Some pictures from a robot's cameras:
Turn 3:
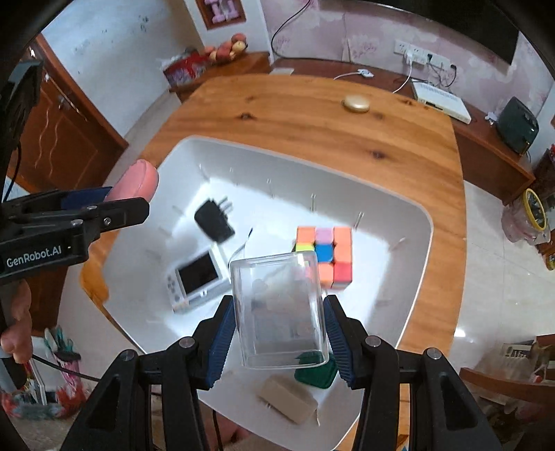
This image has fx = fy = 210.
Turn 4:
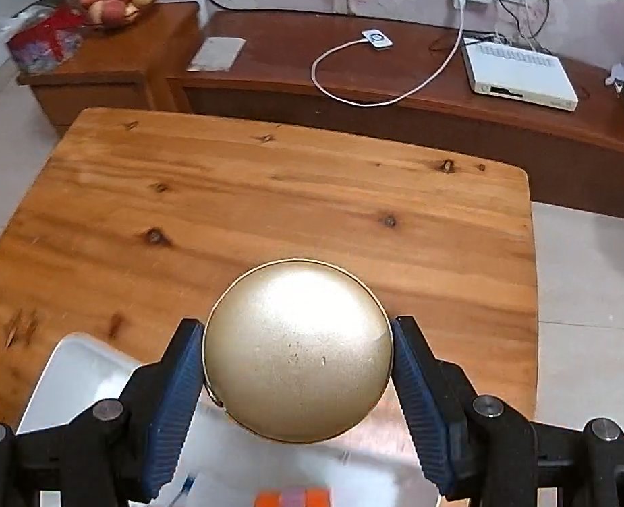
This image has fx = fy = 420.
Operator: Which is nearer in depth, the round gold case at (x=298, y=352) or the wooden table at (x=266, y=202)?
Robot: The round gold case
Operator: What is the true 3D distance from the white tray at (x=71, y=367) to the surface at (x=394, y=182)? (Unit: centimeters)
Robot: 38.1 cm
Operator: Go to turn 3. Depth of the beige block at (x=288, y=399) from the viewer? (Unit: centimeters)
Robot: 16.5 cm
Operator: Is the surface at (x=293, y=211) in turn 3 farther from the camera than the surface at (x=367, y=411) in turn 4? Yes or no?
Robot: Yes
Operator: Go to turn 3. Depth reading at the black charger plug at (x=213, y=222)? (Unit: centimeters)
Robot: 25.4 cm
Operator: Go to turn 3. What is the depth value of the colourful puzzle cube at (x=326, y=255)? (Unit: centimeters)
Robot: 19.0 cm
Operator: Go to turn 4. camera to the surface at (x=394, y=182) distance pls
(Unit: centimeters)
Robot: 46.2 cm
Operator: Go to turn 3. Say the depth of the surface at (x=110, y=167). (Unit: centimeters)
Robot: 144.0 cm
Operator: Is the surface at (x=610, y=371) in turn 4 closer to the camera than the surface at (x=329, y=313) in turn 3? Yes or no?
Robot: No
